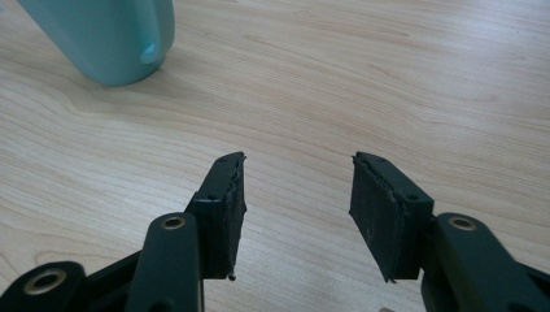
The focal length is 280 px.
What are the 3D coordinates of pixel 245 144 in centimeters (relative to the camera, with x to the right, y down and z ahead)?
(-1.9, -0.7, 19.1)

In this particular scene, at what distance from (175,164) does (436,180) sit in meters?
0.17

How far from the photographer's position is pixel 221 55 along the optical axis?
24.6 cm

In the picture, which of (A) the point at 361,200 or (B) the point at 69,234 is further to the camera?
(B) the point at 69,234

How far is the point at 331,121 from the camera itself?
202mm

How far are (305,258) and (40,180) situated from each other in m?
0.17

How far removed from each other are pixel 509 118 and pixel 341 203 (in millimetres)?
146

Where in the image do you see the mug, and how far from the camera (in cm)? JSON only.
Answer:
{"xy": [110, 39], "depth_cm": 19.1}

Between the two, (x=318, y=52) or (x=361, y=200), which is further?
(x=318, y=52)

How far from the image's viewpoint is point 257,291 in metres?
0.14

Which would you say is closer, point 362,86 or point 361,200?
point 361,200

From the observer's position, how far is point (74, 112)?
20.9 centimetres

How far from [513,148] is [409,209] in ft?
0.57

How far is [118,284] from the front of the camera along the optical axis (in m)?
0.06

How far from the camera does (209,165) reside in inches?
7.16

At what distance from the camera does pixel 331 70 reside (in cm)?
23.3

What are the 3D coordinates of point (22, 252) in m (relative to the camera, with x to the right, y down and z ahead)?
(-0.136, 0.052, 0.151)

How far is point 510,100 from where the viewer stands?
0.21 meters
